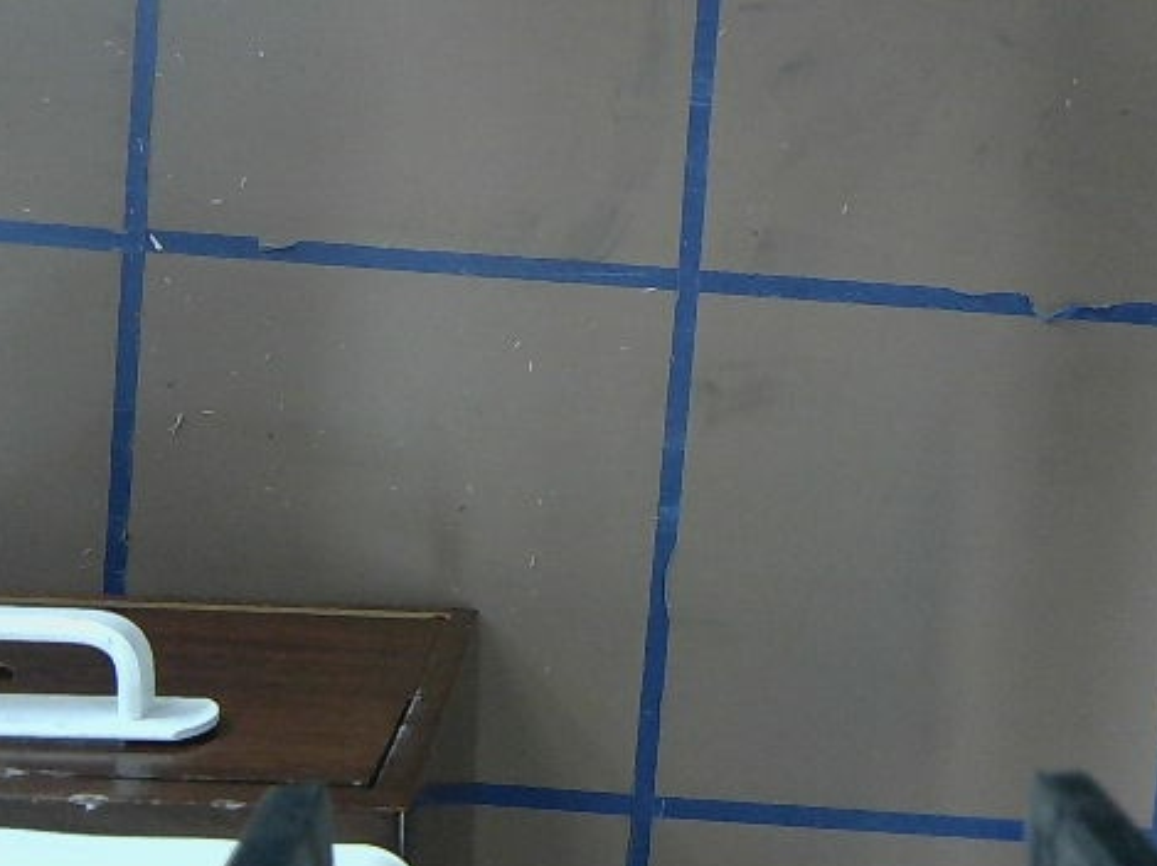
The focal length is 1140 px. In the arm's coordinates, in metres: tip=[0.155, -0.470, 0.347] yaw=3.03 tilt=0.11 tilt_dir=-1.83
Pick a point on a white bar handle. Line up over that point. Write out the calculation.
White bar handle: pixel (48, 717)
Spot straight below the gripper: (609, 526)
Gap right in the image ≈ -0.191 m
Gap up in the image ≈ -0.046 m
Image right, in the arm's axes = (cos(yaw), sin(yaw)) = (cos(3.03), sin(3.03)) = (-0.994, 0.111)
Image up, in the arm's axes = (-sin(yaw), cos(yaw)) = (-0.111, -0.994)
Move = gap right × image right + gap up × image up = -0.191 × (-0.994, 0.111) + (-0.046) × (-0.111, -0.994) = (0.195, 0.025) m
Goal = tip + move = (0.155, -0.470) + (0.195, 0.025) = (0.350, -0.445) m
Distance to move = √(0.195² + 0.025²) = 0.197 m
Lined up to begin with (within 0.02 m)? 0.197 ≥ 0.02, so no
